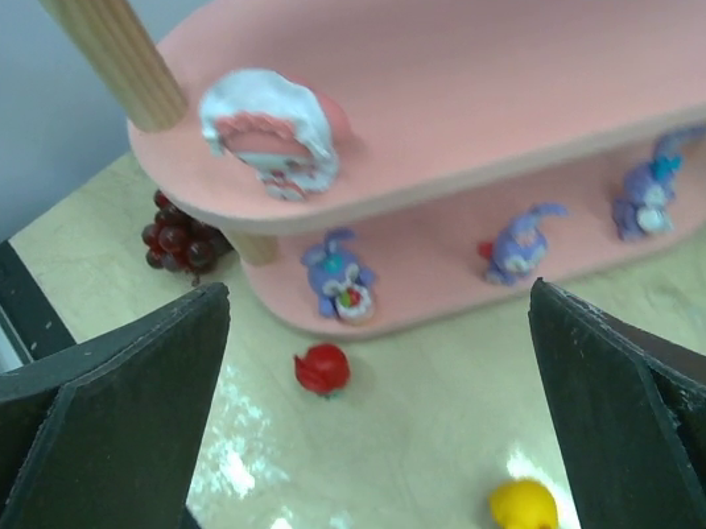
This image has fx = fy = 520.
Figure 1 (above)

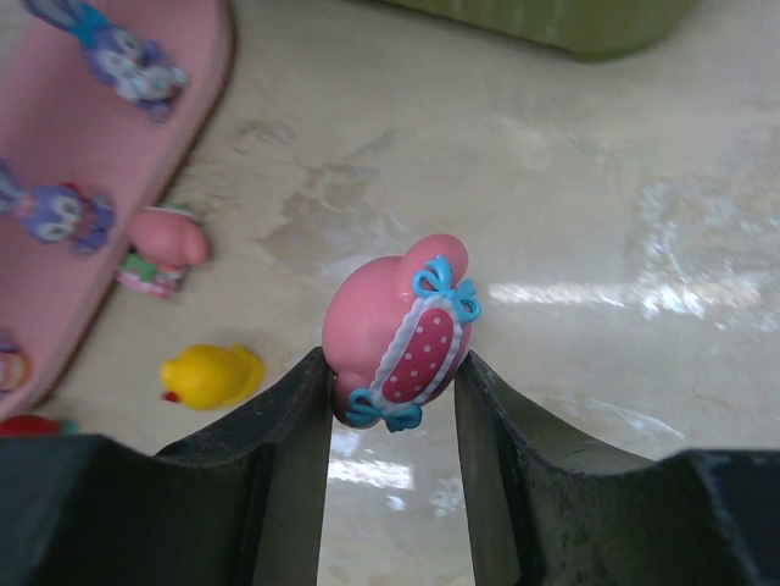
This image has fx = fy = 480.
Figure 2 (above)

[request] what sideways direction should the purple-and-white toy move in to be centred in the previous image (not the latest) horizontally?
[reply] left
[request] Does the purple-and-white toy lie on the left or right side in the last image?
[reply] left
